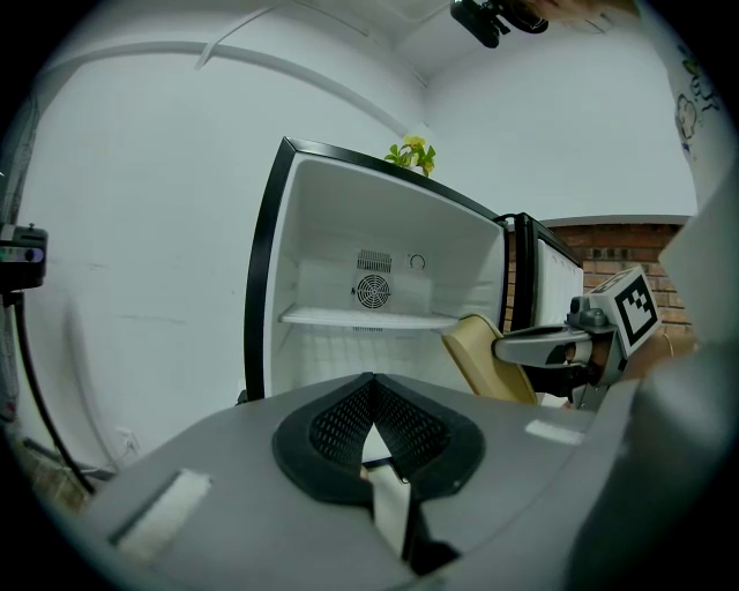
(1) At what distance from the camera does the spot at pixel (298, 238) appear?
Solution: It's 28.7 centimeters away.
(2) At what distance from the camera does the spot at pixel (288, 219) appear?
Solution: It's 17.9 centimeters away.
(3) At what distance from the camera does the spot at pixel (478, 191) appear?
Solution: It's 73.2 centimeters away.
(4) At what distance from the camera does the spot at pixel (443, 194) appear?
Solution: It's 22.8 centimeters away.
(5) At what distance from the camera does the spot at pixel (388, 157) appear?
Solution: It's 30.2 centimeters away.
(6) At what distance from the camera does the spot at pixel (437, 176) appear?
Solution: It's 98.4 centimeters away.
